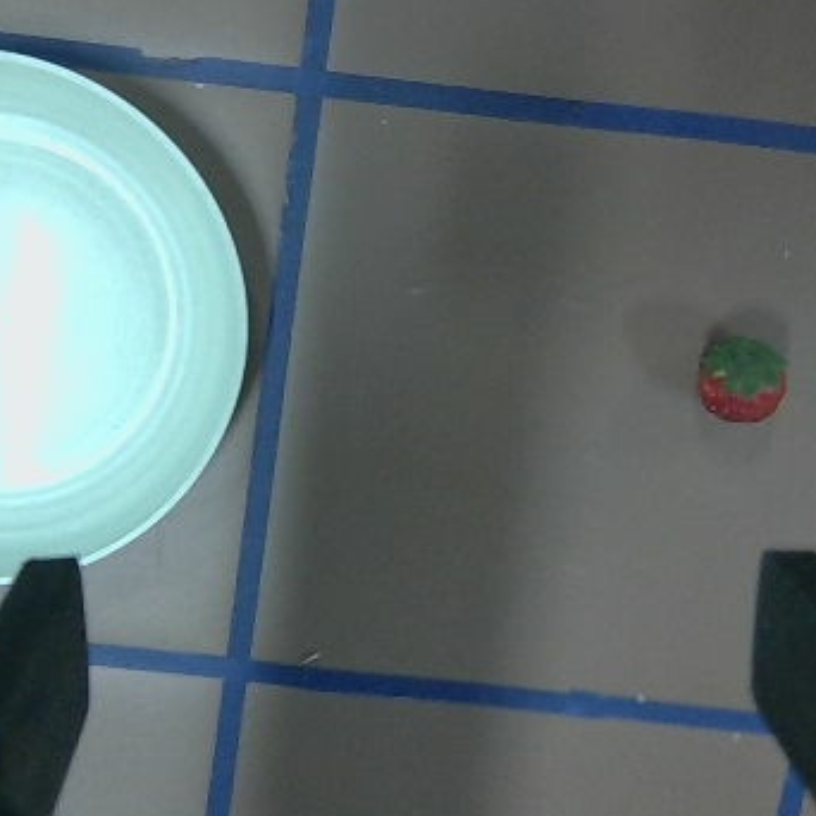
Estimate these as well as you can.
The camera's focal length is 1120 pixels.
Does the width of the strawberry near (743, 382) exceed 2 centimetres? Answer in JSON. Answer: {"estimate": true}
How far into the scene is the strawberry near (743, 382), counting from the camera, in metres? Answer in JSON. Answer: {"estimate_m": 0.408}
